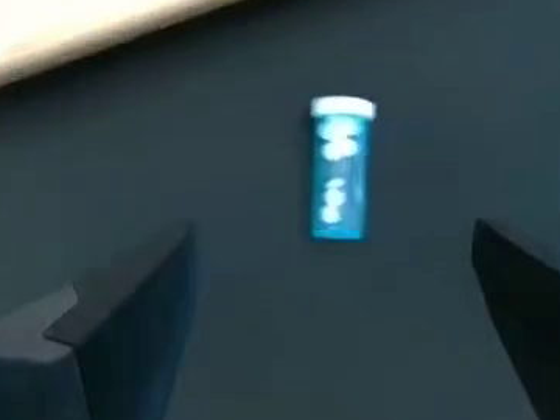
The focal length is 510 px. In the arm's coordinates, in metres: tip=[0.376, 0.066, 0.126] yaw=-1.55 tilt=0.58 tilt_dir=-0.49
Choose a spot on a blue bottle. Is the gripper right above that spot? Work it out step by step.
Blue bottle: at (341, 112)
Spot straight below the gripper: (224, 236)
Gap right in the picture ≈ 0.053 m
Gap up in the picture ≈ 0.059 m
Picture right, in the arm's axes = (cos(yaw), sin(yaw)) = (cos(-1.55), sin(-1.55)) = (0.021, -1.000)
Picture up, in the arm's axes = (-sin(yaw), cos(yaw)) = (1.000, 0.021)
Move = gap right × picture right + gap up × picture up = 0.053 × (0.021, -1.000) + 0.059 × (1.000, 0.021) = (0.060, -0.052) m
Target = tip + move = (0.376, 0.066) + (0.060, -0.052) = (0.436, 0.014) m
Length of the move = √(0.060² + (-0.052)²) = 0.079 m
Lined up (within 0.02 m)? 0.079 ≥ 0.02, so no
